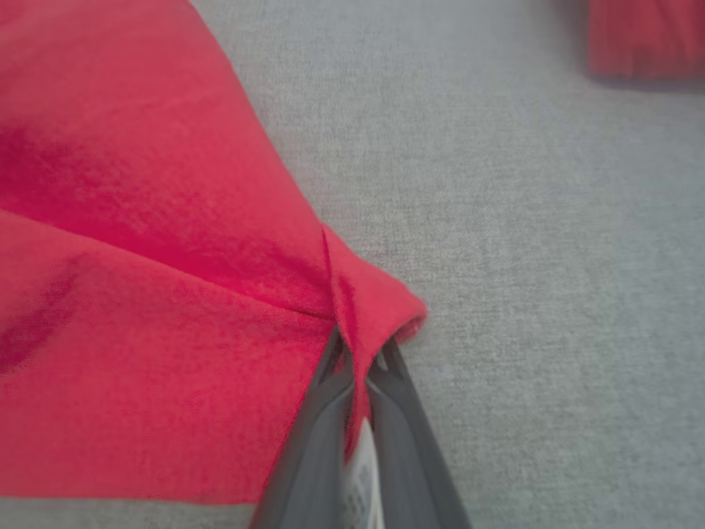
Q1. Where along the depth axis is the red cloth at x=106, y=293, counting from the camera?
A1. 97 millimeters, roughly.

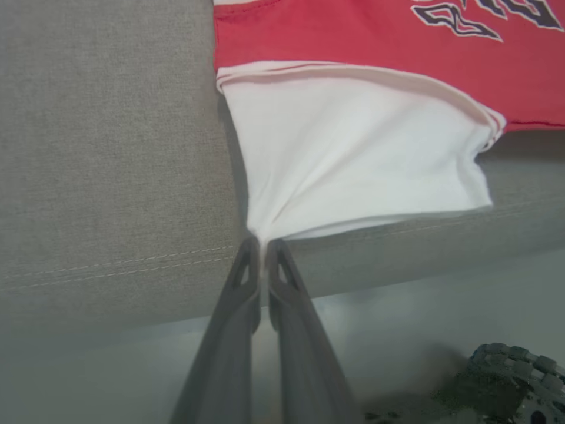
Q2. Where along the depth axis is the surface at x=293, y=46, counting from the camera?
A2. 187 millimeters, roughly.

